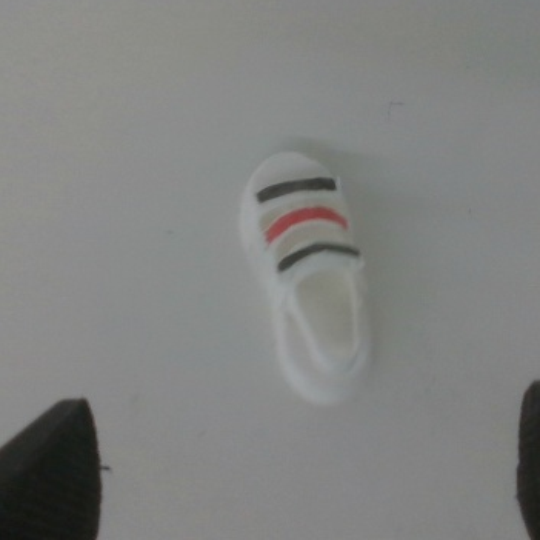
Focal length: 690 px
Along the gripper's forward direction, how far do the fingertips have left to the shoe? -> About 19.6 cm.
